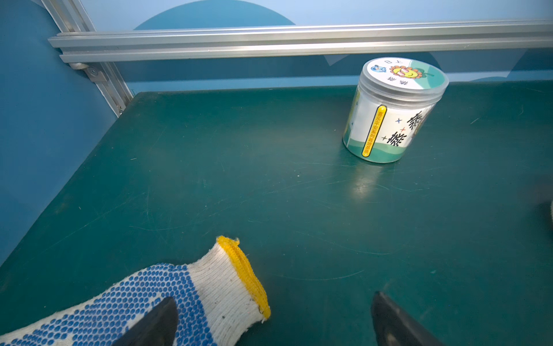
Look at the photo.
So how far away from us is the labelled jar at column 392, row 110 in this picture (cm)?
19.5 cm
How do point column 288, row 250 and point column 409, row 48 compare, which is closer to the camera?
Point column 288, row 250
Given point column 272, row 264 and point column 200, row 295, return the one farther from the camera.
Point column 272, row 264
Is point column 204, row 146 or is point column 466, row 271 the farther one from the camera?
Point column 204, row 146
